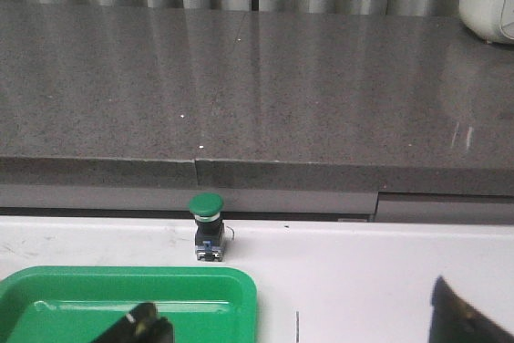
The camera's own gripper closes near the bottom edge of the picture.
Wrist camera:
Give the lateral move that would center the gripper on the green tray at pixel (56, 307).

left by 24.7 centimeters

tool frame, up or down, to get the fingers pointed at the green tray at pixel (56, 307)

down

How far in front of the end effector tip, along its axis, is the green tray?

30.4 centimeters

